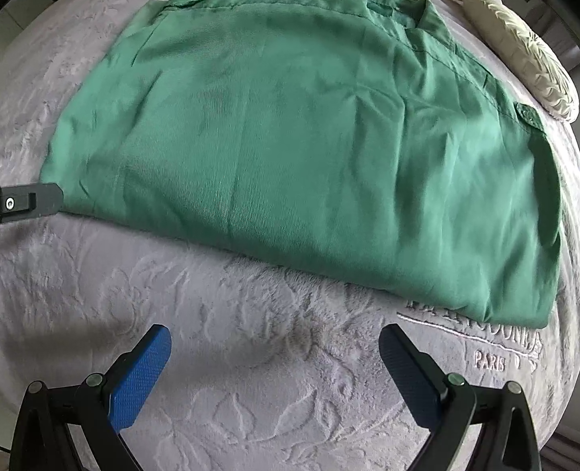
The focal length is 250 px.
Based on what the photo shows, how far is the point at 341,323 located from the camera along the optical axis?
129 mm

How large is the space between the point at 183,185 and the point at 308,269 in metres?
0.088

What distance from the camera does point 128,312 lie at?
0.450ft

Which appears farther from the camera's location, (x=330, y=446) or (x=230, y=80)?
(x=230, y=80)

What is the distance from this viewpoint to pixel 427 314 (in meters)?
0.131

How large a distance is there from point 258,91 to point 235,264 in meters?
0.120

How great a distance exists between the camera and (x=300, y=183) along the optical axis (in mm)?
139

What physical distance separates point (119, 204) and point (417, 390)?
193mm

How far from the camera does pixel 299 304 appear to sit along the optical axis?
0.447 ft

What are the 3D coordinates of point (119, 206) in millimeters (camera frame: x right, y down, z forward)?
(-116, -23, 140)

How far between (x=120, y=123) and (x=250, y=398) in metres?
0.218

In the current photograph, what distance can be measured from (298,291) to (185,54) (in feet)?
0.698

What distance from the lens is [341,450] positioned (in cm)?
10.3

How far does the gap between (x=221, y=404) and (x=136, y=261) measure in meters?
0.111

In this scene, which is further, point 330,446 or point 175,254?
point 175,254

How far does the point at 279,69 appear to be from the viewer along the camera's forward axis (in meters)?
0.157

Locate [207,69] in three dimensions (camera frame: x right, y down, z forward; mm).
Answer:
(-62, -134, 156)

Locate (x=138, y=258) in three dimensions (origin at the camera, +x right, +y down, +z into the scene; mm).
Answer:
(-102, 14, 145)

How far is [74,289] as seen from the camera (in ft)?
0.436

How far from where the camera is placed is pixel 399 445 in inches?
3.99
